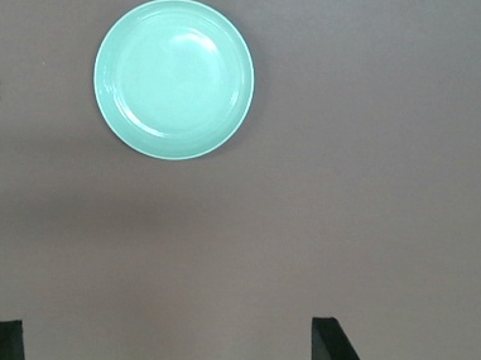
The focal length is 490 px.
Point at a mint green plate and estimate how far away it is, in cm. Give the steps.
Location: (173, 77)
Edges: (95, 79), (253, 79)
Size in the image = 253 - 95 = 158 px
Physical size ~ 19.6 cm
Depth = focal length * physical size / size in the image = 490 * 19.6 / 158 = 60.8 cm
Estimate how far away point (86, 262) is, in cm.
67.8
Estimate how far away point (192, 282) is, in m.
0.677
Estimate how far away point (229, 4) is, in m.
0.608
